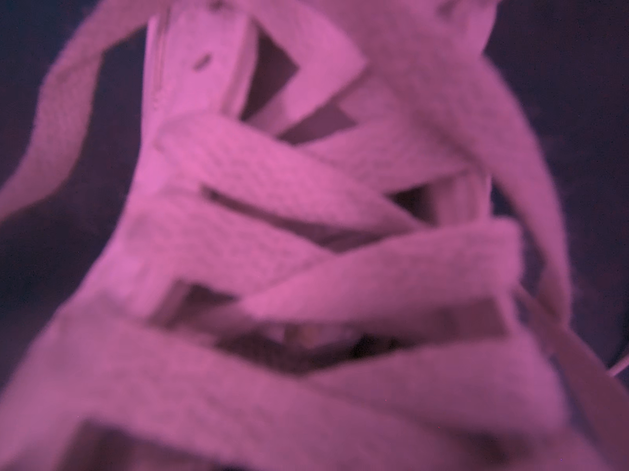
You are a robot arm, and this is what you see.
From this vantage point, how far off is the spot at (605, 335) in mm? about 129 mm
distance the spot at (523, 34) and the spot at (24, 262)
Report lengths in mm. about 234 mm
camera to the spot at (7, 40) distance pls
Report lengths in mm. about 101 mm
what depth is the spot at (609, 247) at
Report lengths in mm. about 122 mm
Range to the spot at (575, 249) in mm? about 122 mm
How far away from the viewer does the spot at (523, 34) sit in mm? about 107 mm
